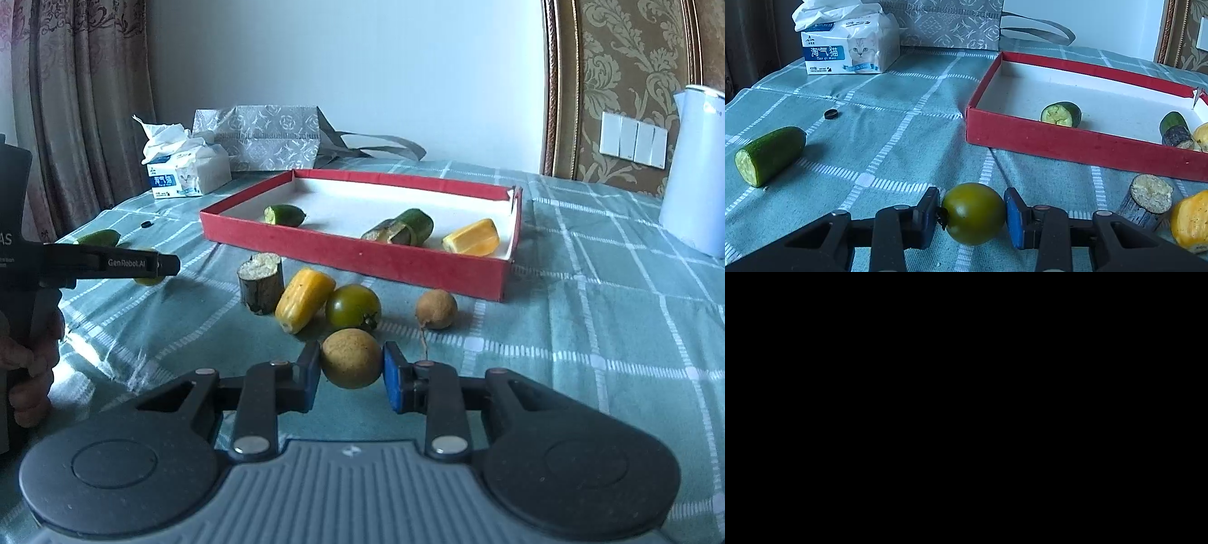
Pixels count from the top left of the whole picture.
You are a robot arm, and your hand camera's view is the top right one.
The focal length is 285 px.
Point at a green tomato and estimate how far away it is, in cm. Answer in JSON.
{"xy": [973, 213], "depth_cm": 12.6}
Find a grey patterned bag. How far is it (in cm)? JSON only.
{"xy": [945, 13], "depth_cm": 46.6}
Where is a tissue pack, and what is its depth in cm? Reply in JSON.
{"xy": [849, 51], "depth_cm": 36.0}
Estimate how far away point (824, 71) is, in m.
0.380
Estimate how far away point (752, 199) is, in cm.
16.5
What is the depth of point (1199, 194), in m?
0.145
